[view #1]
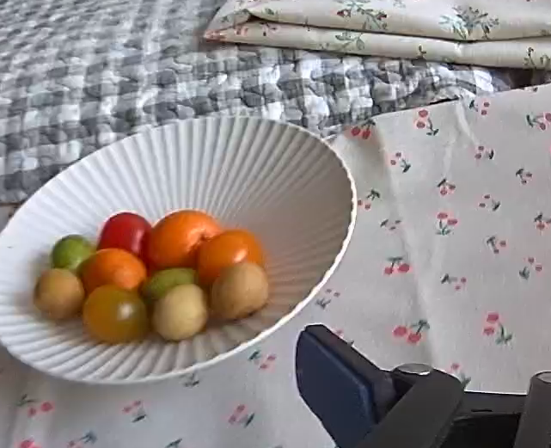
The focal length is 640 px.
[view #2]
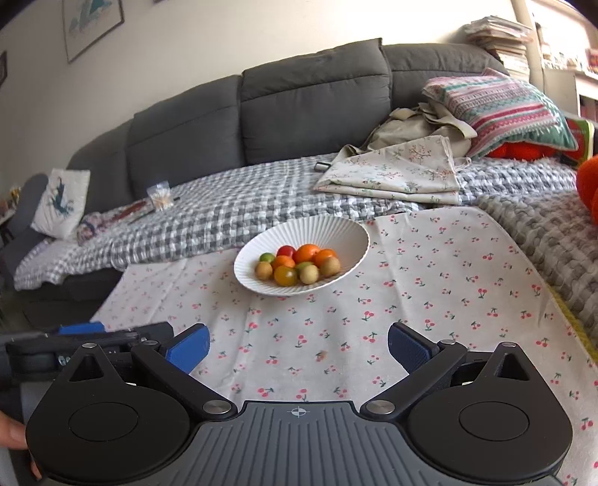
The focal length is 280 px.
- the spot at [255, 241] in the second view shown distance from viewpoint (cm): 49.5
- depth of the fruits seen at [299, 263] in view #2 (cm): 40.3
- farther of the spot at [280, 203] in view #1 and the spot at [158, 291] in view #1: spot at [280, 203] in view #1
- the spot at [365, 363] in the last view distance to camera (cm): 27.6
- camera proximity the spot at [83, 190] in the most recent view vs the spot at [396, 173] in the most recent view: spot at [396, 173] in the most recent view
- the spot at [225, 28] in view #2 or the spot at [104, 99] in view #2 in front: spot at [225, 28] in view #2
